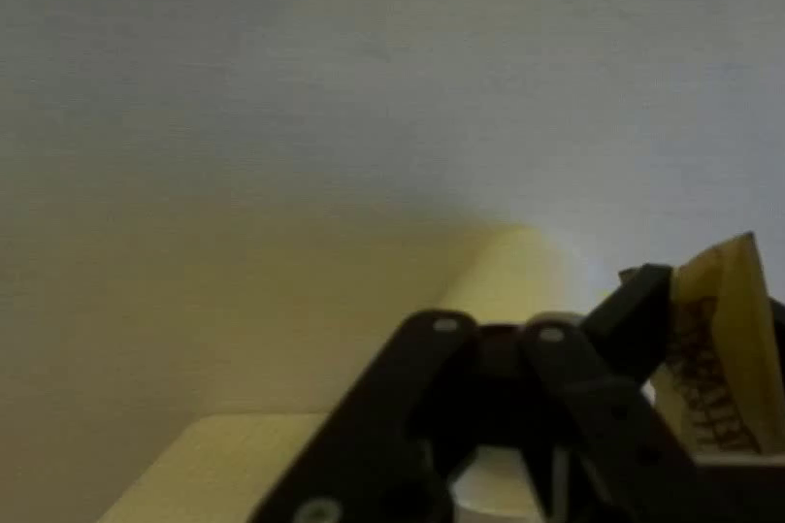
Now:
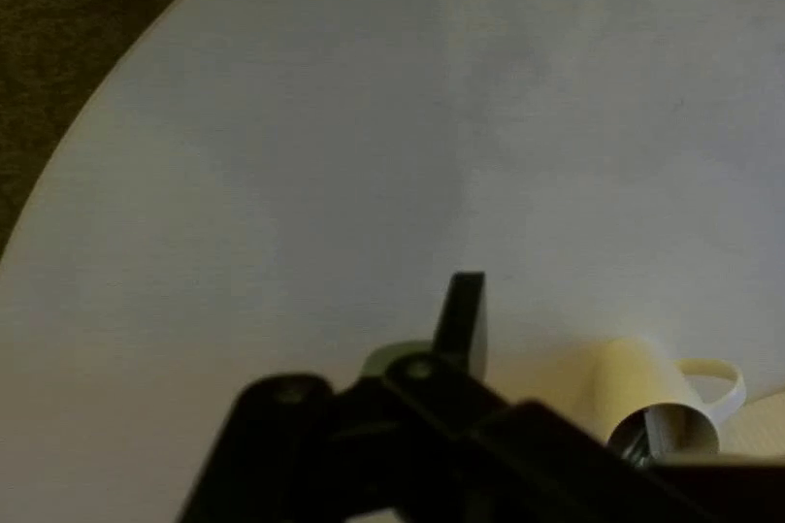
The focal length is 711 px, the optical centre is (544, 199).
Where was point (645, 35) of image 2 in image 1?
out of view
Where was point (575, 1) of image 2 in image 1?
out of view
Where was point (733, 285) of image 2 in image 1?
[725, 208]
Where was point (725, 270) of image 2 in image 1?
[723, 176]
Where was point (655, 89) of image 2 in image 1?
out of view
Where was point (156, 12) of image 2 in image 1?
out of view
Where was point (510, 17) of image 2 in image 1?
out of view
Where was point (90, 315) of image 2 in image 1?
out of view
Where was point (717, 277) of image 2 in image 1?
[706, 183]
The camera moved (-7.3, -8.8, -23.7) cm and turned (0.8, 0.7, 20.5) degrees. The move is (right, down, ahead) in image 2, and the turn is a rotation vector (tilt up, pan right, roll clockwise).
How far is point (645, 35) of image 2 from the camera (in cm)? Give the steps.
Match in image 1: out of view, so can't triangulate
Estimated depth ≈ 49.3 cm
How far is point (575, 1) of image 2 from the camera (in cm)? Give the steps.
Match in image 1: out of view, so can't triangulate
Estimated depth ≈ 48.3 cm
